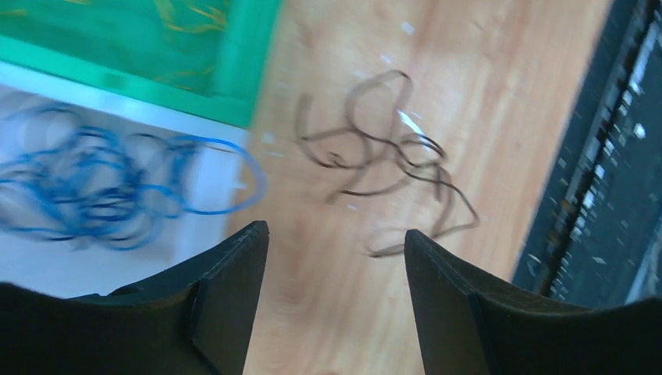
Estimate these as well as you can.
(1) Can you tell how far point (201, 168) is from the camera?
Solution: 196 mm
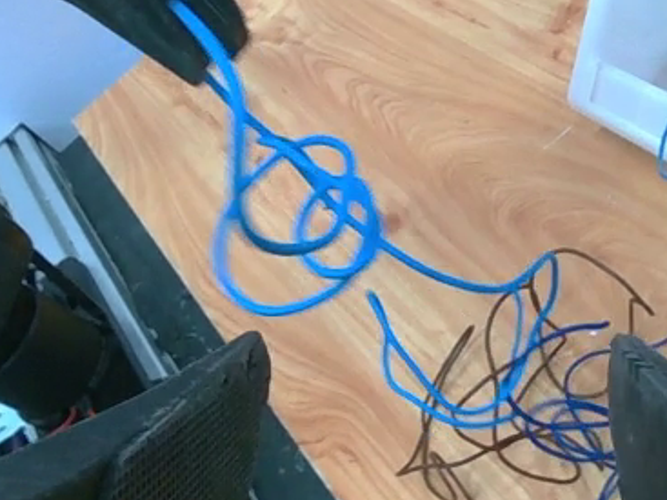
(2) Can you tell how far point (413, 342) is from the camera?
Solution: 397 mm
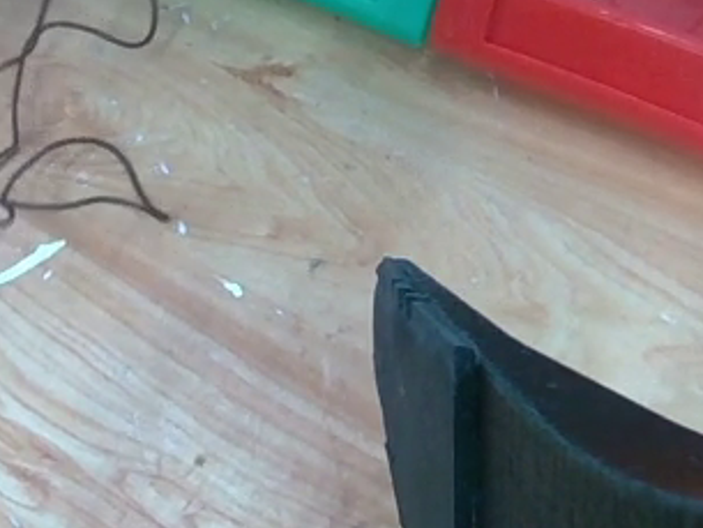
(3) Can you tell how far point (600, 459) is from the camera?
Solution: 80 mm
